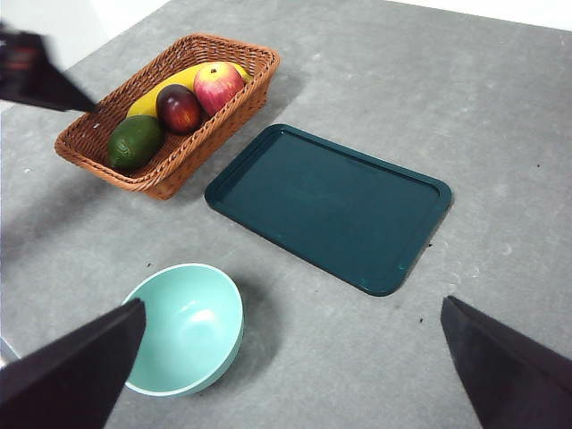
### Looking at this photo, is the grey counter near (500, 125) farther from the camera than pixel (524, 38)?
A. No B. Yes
A

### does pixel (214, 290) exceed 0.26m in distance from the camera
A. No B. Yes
B

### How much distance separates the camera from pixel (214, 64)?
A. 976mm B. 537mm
B

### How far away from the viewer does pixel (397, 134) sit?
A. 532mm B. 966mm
A

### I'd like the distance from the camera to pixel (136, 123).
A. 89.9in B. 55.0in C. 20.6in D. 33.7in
C

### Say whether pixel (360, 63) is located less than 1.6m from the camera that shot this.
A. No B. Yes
B

